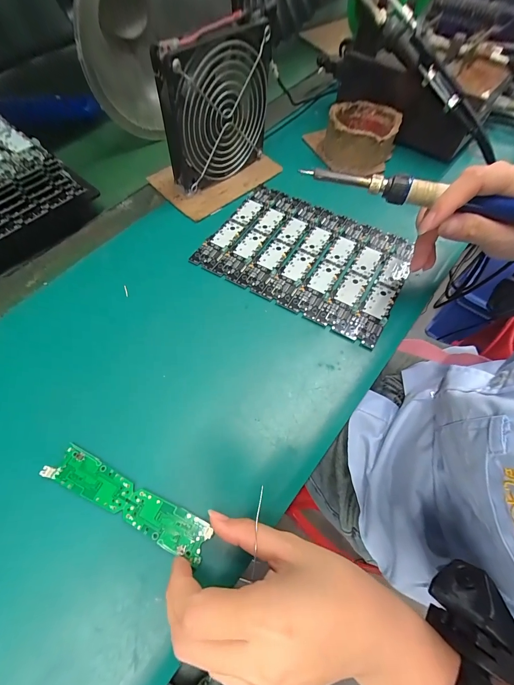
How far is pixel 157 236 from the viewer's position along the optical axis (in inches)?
12.80

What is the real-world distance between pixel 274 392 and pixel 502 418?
0.160 meters

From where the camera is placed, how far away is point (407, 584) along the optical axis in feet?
1.063

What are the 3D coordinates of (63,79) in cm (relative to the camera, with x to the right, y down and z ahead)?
(-31.0, -41.1, 49.9)

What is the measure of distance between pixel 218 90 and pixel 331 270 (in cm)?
20.1

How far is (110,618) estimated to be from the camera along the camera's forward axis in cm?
16.2

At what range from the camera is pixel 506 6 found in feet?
1.429

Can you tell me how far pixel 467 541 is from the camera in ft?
0.823

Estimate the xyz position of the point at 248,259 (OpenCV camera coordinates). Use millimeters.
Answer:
(-10, -82, 311)

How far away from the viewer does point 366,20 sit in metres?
0.381

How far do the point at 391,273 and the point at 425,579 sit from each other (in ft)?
1.096

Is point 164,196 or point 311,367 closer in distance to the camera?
point 311,367

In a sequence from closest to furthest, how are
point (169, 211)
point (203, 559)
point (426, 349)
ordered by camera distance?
point (203, 559) < point (169, 211) < point (426, 349)

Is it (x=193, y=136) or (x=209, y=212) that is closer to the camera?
(x=193, y=136)

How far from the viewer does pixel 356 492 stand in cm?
36.7

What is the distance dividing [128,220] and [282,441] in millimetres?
300

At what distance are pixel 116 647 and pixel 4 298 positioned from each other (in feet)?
0.995

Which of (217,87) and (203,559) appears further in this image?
(217,87)

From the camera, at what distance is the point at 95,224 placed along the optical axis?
0.337 m

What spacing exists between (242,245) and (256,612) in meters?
0.304

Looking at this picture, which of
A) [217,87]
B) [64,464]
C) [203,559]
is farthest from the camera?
[217,87]

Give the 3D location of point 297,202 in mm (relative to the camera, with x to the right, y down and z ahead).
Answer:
(46, -159, 363)

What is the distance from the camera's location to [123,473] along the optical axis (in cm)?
20.5
